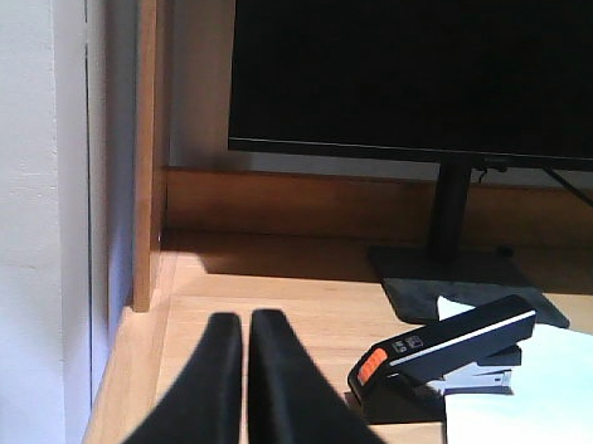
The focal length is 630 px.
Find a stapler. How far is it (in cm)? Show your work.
Location: (467, 351)
Opposite edges: (433, 322), (459, 393)
Apparent span = √((459 - 433)² + (393 - 322)²) = 76 px
Real span ≈ 5.9 cm
Distance = focal length × real span / apparent span = 630 × 5.9 / 76 = 48.9 cm
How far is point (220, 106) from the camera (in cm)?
78.7
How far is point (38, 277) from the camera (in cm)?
58.3
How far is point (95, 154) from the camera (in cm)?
68.4
